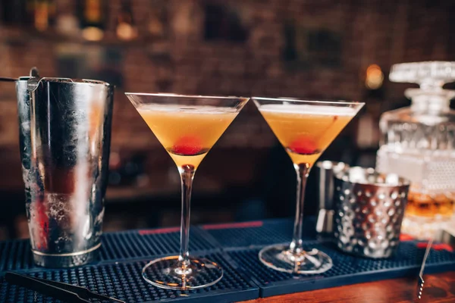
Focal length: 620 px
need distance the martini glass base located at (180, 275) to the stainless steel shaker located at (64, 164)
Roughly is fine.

14 cm

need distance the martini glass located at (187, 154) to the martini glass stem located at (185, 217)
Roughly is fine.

6 cm

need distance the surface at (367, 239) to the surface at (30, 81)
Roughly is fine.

35 cm

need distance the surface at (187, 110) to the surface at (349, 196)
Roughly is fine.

19 cm

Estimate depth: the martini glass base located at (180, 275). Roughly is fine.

54 cm

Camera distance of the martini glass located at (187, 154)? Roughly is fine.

57 cm

